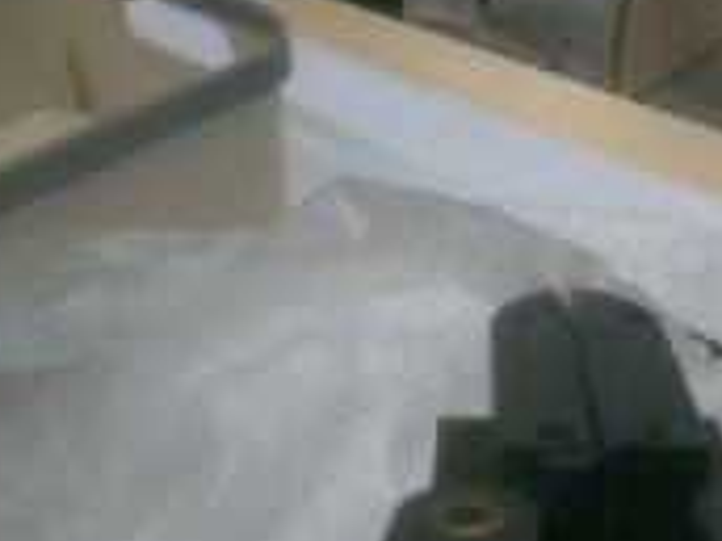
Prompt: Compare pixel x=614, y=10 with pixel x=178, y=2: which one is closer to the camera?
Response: pixel x=178, y=2

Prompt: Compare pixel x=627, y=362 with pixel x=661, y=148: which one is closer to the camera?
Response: pixel x=627, y=362

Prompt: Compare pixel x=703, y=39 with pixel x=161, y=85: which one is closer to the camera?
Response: pixel x=161, y=85

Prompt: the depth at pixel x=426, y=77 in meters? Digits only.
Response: 0.562

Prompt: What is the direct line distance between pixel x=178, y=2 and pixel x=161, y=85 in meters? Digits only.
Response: 0.051

